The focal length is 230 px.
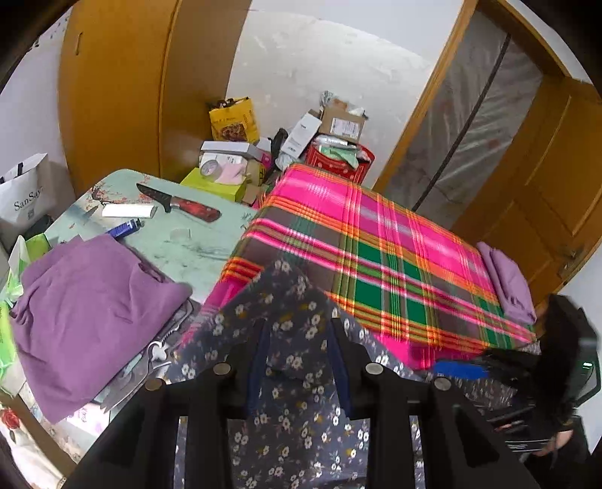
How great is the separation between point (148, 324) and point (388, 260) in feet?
1.16

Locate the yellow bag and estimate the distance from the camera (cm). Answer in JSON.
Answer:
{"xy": [233, 120], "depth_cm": 92.8}

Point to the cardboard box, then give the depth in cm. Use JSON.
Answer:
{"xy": [344, 126], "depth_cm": 90.9}

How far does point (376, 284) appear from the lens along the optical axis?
286 mm

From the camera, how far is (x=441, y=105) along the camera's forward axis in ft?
3.16

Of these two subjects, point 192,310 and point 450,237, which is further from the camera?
point 450,237

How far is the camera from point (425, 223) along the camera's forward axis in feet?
1.48

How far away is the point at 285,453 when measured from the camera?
13.6 centimetres

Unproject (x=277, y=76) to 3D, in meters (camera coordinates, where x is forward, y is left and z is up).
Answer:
(0.863, 0.108, 0.932)

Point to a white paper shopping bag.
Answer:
[26,196]

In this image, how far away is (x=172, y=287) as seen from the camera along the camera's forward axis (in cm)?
29.7

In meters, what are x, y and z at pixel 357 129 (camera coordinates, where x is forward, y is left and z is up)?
(0.919, -0.272, 0.622)

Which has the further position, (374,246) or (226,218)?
(226,218)

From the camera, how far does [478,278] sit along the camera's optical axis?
0.40 metres

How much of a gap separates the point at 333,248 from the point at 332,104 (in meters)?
0.92

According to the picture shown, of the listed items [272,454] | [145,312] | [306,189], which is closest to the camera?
[272,454]

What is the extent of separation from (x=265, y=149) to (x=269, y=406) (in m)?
1.25

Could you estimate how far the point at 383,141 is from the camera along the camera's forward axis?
1027mm

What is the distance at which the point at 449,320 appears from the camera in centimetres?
28.6

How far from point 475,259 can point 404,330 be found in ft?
1.21
